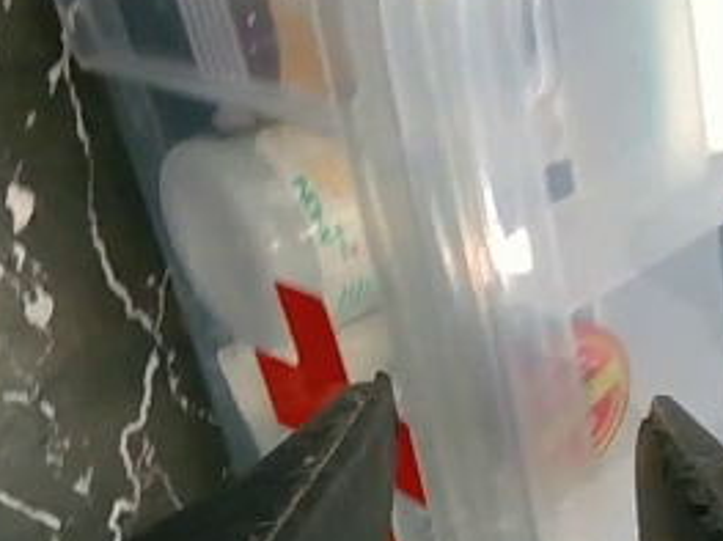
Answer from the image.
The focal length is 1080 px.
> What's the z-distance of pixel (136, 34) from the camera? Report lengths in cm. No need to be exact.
21 centimeters
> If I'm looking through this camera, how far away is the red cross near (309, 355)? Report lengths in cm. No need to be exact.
20 centimeters
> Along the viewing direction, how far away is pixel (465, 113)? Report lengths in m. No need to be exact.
0.13 meters
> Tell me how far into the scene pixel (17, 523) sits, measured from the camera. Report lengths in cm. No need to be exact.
24 centimeters
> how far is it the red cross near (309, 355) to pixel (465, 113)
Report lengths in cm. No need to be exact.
9 centimeters
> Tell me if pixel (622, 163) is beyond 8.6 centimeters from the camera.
yes
